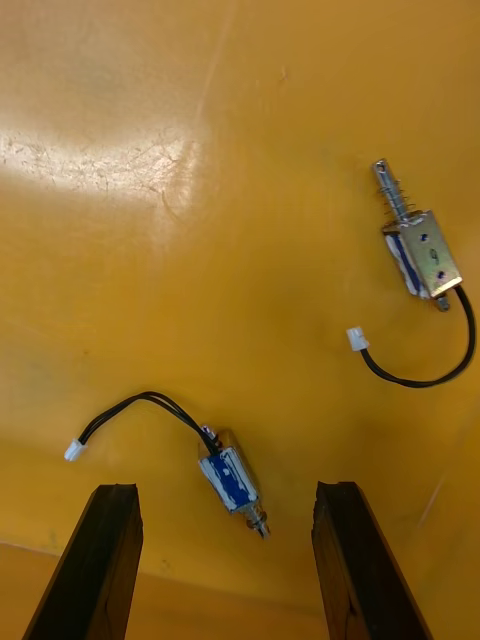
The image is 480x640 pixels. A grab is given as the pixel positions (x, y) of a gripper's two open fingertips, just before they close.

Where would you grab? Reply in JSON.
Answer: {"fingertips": [[197, 497], [277, 462]]}

